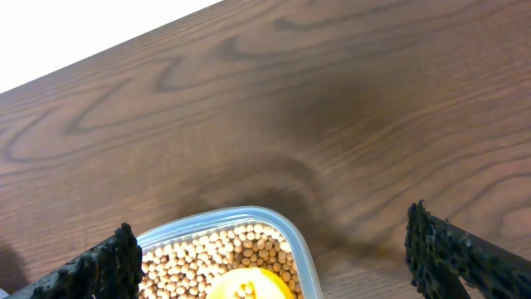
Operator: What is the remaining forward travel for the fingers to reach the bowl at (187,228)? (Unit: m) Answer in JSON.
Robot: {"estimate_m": 0.087}
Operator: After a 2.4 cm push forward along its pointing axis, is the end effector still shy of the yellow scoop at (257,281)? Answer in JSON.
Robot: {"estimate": true}
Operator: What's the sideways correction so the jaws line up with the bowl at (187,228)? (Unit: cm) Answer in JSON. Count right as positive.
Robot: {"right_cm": -5.8}
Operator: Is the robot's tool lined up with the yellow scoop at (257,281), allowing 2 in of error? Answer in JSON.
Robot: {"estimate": false}
